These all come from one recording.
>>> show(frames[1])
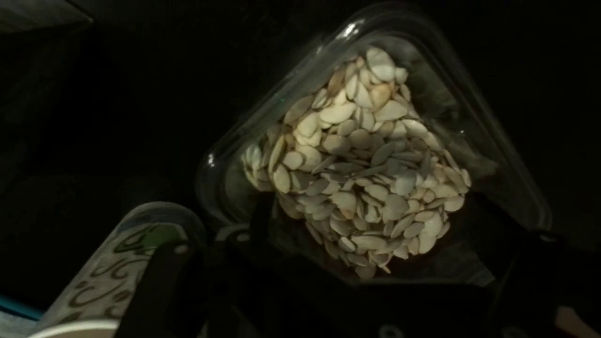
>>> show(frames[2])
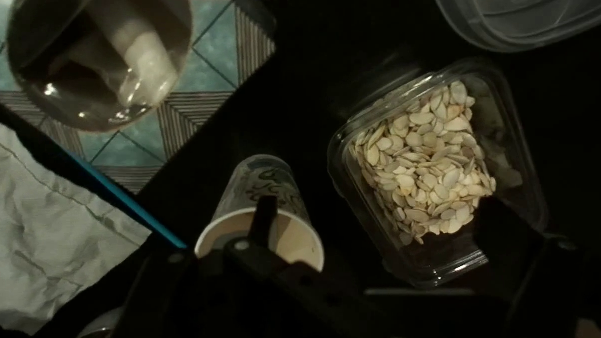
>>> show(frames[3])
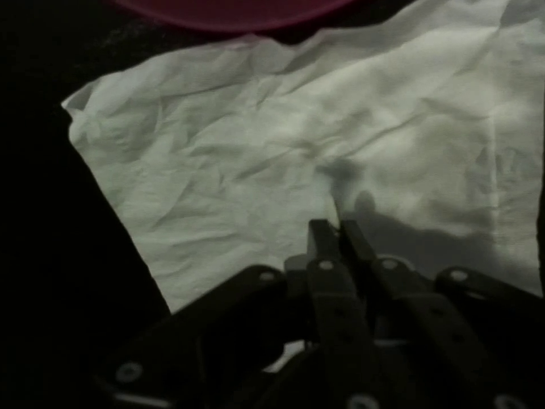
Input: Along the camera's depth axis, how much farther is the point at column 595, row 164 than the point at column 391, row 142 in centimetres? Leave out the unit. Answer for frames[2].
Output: 7.1
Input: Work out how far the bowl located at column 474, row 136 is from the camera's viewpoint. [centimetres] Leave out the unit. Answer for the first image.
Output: 18.0
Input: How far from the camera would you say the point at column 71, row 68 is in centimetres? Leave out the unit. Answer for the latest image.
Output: 18.2
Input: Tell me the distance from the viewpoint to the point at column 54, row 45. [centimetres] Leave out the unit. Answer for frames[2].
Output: 18.0
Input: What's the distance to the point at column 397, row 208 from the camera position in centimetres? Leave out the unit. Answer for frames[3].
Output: 20.6
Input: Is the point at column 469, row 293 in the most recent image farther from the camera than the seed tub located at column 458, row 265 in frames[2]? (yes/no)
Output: No
